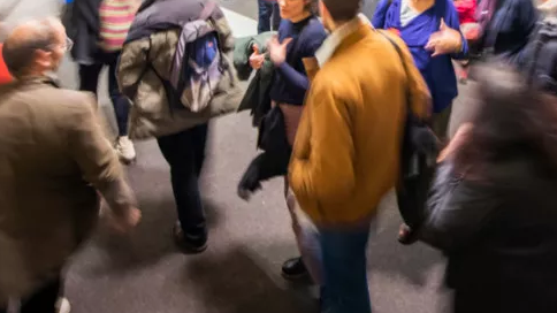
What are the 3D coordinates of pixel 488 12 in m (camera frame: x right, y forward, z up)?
(1.14, 4.47, 0.78)

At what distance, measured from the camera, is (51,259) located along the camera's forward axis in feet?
10.3

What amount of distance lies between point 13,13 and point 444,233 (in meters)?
3.12

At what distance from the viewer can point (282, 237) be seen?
489cm

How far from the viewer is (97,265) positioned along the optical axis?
15.5ft

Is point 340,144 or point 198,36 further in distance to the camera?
point 198,36

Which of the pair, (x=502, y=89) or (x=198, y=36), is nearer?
(x=502, y=89)

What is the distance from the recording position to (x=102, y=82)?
812 centimetres

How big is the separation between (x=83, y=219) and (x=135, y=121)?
48.7 inches

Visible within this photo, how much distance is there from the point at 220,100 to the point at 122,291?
107 centimetres

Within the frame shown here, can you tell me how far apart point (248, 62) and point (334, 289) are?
5.20 feet

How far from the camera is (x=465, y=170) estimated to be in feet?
8.28

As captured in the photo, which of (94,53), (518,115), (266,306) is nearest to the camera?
(518,115)

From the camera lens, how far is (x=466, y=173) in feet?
8.23

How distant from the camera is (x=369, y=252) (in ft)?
15.3

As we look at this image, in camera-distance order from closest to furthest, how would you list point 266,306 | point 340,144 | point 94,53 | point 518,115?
point 518,115
point 340,144
point 266,306
point 94,53

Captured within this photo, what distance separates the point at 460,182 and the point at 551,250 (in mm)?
333

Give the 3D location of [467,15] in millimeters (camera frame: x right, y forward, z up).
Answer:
(1305, 5724, 976)

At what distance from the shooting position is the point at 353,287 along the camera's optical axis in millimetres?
3089

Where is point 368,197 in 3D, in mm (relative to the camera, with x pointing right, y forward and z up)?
(320, 3007, -145)

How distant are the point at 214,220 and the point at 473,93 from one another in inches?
106

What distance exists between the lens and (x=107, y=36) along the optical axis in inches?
209

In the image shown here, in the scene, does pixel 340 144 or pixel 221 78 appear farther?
pixel 221 78
